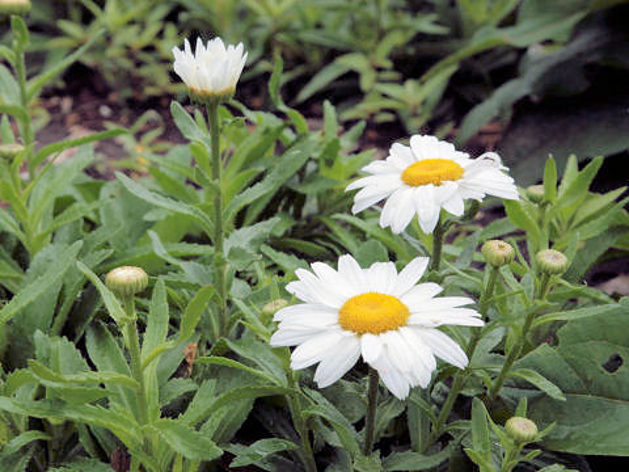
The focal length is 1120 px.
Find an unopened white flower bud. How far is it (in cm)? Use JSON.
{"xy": [210, 70], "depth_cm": 45.0}
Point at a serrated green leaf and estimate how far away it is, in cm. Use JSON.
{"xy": [186, 441], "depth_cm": 43.6}
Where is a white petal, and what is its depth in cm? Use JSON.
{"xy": [446, 319], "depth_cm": 40.6}
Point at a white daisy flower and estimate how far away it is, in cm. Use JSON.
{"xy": [371, 321], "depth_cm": 40.2}
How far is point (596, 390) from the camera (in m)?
0.502
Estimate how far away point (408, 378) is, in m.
0.392
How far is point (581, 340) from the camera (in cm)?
51.6
